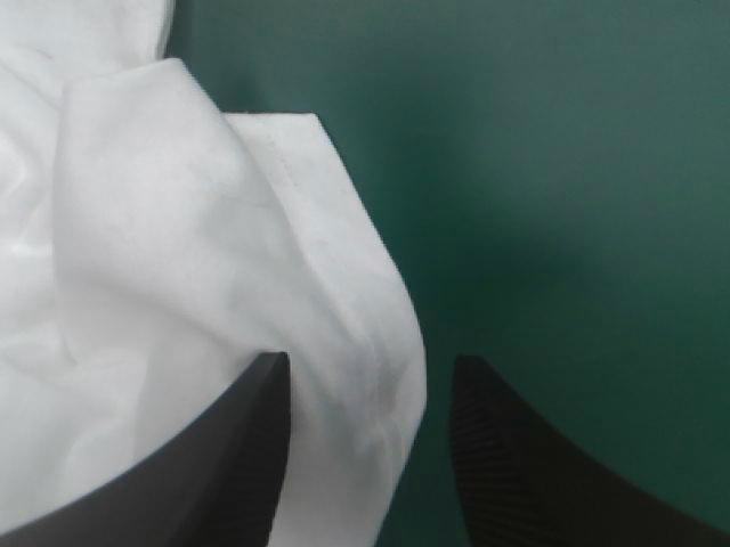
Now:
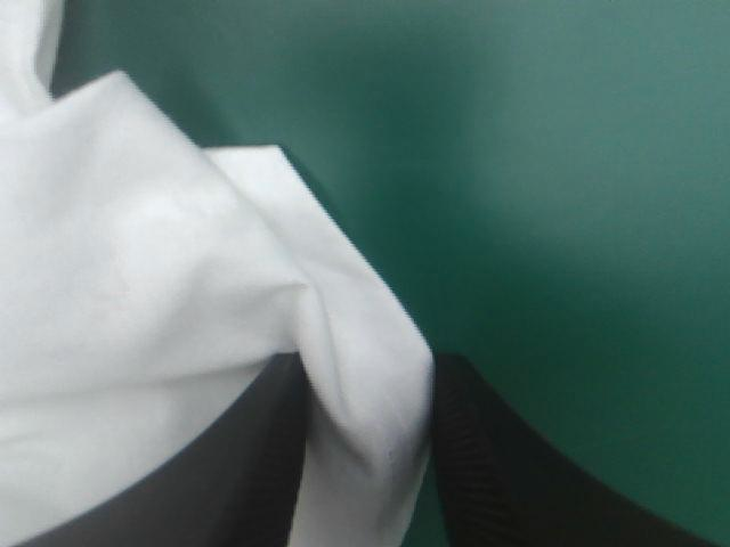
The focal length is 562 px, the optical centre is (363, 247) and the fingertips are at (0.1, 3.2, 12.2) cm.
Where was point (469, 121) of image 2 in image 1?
[463, 109]
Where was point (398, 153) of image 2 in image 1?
[406, 130]
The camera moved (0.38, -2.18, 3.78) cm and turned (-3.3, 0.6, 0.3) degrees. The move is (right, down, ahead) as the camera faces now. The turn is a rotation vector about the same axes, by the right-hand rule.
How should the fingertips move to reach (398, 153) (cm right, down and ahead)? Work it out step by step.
Same point in image 1: (406, 130)
Lens distortion: small
With the camera's turn undone = (406, 130) rotated by (3.3, -0.6, -0.3) degrees = (400, 96)
Disparity in y = 96 − 153 = -57 px
Pixels from centre = 96 − 247 = -151 px
Depth = (focal length × move down − pixels from centre × move ahead) / disparity = (562 × (-2.18) − (-151) × 3.78) / (-57) = (-1225.16 − (-570.78)) / (-57) = -654.38 / (-57) = 11.5 cm
Right of the camera = (x − centre x) × depth / focal length = (398 − 363) × 11.5 / 562 = 0.7 cm
Down from the camera = (y − centre y) × depth / focal length = (153 − 247) × 11.5 / 562 = -1.9 cm
Offset = (right, down, depth) − fingertips = (0.7, -1.9, 11.5) − (0.1, 3.2, 12.2) = (0.6, -5.1, -0.7) cm
Would closing now pinch that exact spot? no
